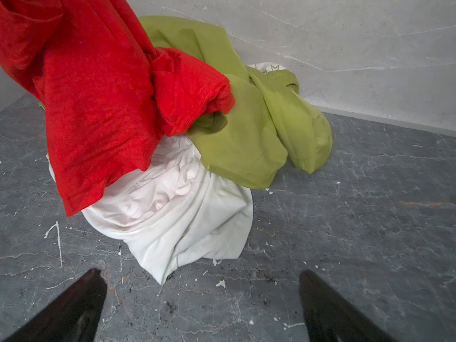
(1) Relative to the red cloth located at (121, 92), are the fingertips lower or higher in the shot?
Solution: Lower.
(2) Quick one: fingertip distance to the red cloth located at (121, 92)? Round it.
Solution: Roughly 15 cm.
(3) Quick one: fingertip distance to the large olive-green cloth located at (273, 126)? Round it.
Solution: Roughly 25 cm.
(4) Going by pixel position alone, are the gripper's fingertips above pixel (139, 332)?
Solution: Yes.
